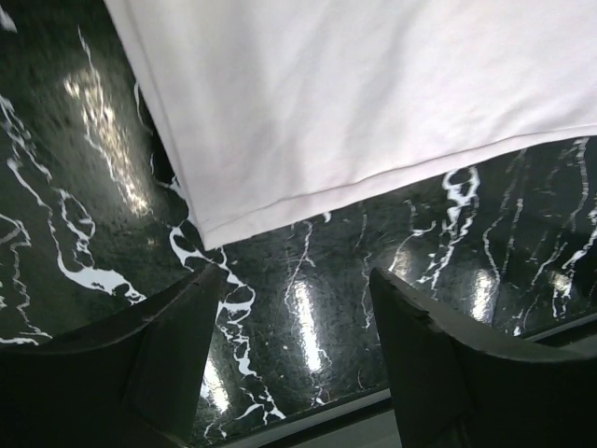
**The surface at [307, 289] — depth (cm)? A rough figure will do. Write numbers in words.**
twenty-four centimetres

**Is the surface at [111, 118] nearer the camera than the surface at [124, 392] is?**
no

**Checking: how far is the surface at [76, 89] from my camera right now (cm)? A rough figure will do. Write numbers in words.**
fifteen centimetres

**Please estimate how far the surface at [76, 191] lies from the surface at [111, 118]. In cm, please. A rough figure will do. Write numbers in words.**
four centimetres

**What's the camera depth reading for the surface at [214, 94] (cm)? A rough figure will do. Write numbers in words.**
sixteen centimetres

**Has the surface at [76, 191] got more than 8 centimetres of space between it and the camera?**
yes

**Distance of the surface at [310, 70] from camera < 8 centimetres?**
no

